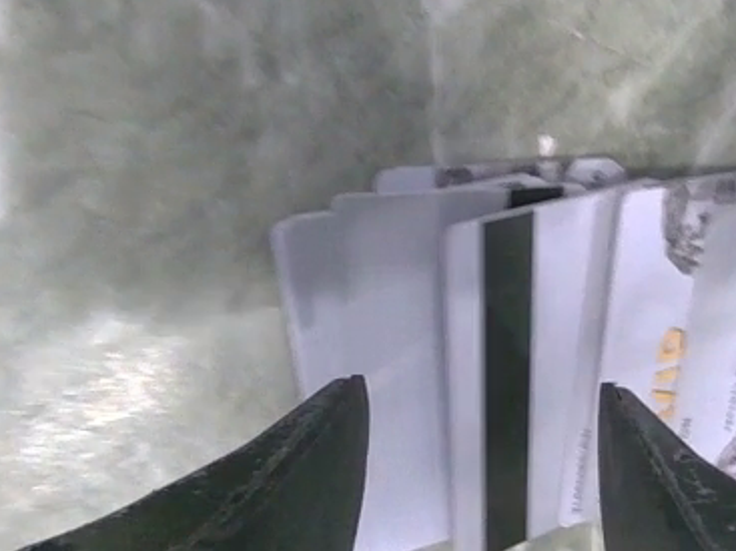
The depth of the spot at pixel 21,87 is 15 cm.
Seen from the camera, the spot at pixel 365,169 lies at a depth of 17 cm.
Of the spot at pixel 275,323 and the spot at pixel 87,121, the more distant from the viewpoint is the spot at pixel 275,323.
